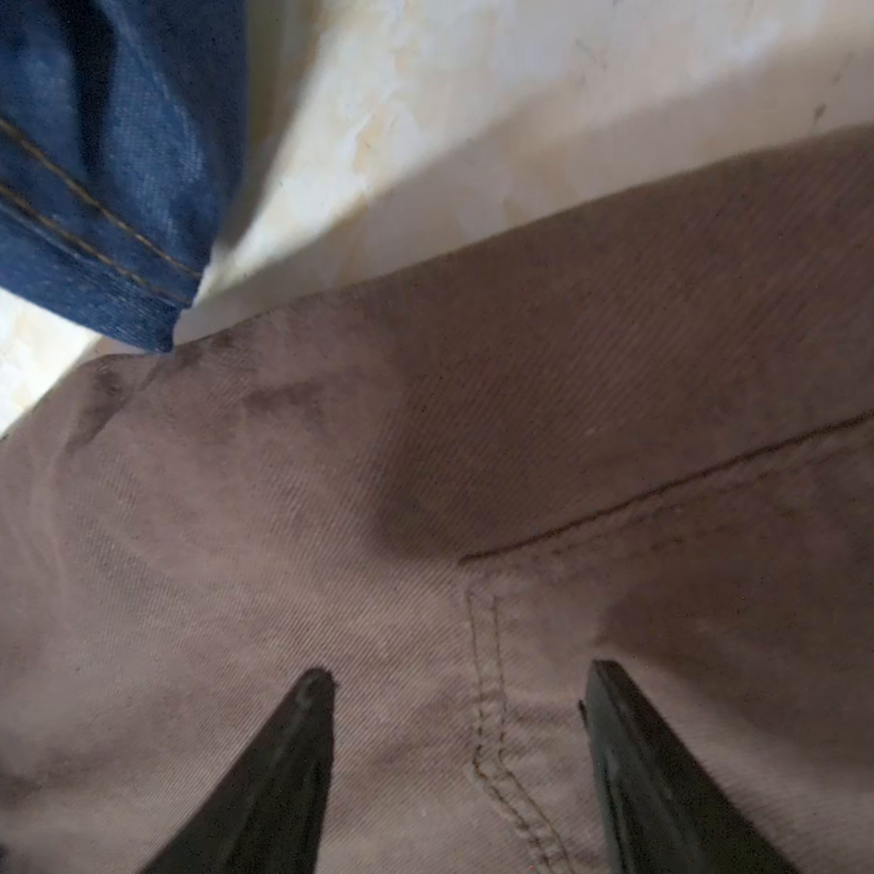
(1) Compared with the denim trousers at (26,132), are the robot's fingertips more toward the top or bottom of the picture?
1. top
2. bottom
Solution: 2.
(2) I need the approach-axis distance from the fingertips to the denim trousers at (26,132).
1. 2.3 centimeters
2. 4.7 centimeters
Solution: 1.
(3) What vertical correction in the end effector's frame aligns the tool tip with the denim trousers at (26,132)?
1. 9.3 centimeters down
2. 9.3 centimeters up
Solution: 2.
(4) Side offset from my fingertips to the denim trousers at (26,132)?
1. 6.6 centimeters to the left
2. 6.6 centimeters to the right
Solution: 1.
